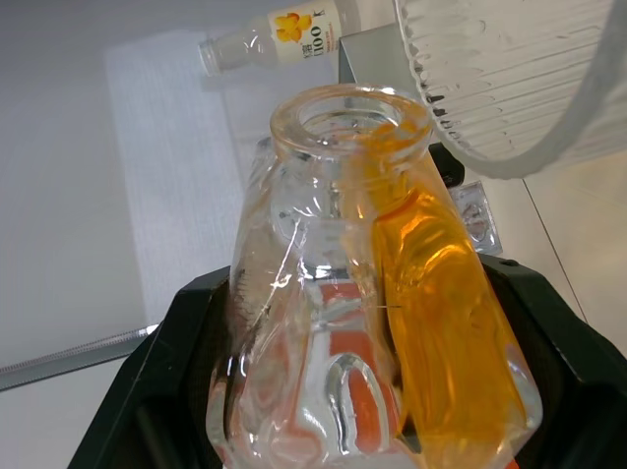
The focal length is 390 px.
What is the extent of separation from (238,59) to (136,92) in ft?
0.95

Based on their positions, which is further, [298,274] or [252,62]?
[252,62]

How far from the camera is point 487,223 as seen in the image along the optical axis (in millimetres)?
261

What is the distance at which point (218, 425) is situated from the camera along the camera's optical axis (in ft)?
0.21

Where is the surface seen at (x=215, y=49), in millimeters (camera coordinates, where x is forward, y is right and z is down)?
(467, -119, -225)

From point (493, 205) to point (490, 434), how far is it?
0.22m

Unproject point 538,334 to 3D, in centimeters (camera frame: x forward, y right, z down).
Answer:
(6.5, 3.8, 1.7)

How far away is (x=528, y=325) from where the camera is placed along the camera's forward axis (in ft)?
0.22

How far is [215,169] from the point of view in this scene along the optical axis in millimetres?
662

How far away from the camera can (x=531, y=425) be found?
62 millimetres

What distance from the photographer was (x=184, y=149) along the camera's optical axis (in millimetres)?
662

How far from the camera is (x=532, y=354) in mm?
66

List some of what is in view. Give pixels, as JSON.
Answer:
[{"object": "square bottle", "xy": [373, 322]}]

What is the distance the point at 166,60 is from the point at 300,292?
0.72 m

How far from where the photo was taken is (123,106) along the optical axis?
665 millimetres

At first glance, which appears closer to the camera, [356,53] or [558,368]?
[558,368]

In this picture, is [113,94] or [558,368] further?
[113,94]
